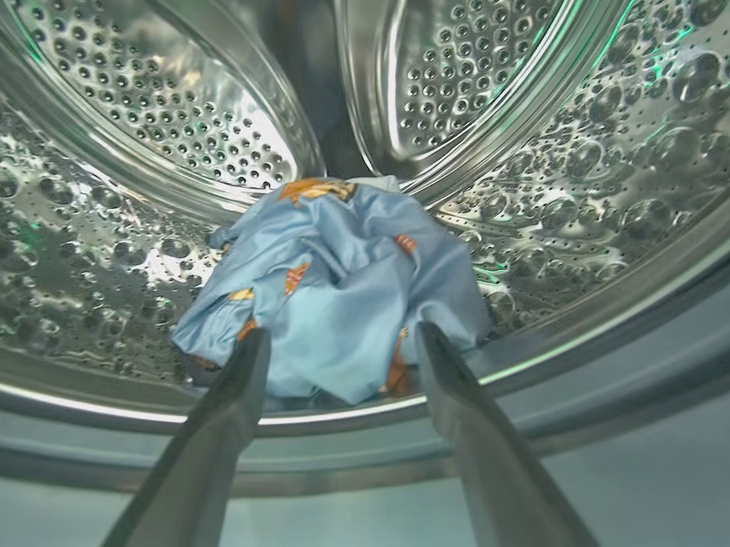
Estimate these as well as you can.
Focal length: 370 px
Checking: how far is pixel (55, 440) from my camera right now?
13.8 centimeters
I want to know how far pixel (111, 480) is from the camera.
14.0 centimeters
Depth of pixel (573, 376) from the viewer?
12.5 centimeters
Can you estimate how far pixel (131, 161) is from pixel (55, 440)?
26.3 centimeters
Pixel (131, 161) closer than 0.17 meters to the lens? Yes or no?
no
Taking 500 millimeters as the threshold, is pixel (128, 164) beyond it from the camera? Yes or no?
no
